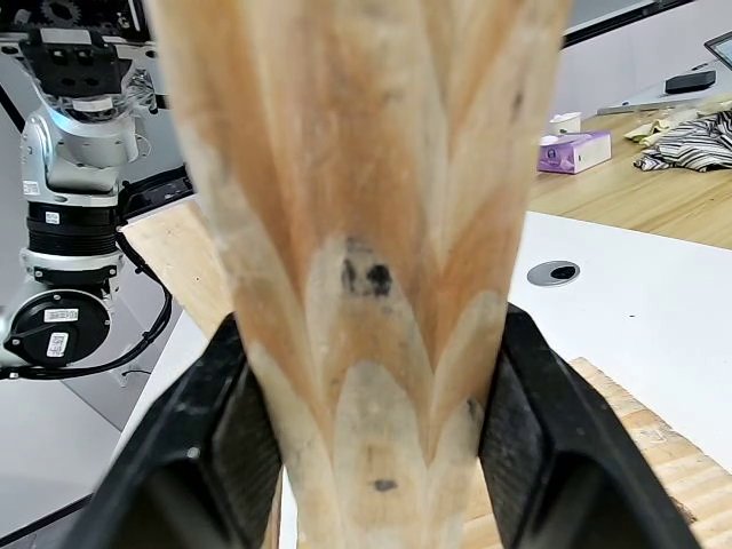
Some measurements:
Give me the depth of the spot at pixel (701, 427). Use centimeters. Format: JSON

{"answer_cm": 22.8}

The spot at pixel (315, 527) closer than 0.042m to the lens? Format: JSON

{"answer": false}

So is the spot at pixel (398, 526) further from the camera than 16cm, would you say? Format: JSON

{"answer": false}

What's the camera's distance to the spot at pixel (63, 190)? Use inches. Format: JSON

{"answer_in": 10.6}

